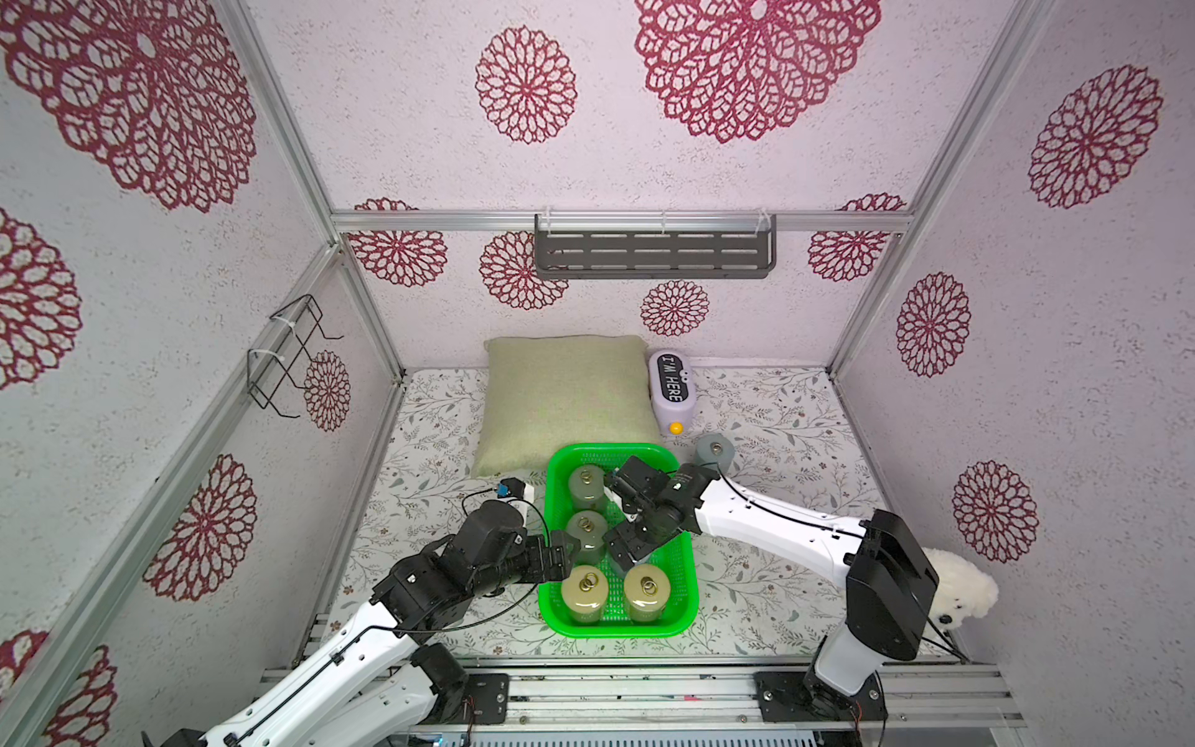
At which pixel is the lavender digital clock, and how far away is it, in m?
(672, 376), 1.081 m
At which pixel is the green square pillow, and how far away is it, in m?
(587, 390), 1.019 m
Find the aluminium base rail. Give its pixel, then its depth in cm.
(623, 691), 76.9 cm
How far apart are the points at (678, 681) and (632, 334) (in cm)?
78.9
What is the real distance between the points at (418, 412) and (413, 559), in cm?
69.5
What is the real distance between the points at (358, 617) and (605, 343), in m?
0.859
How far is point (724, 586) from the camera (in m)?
0.878
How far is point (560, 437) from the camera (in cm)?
95.9
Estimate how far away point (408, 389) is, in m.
1.217
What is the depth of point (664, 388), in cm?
106.0
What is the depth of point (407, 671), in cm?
63.7
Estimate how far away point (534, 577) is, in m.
0.636
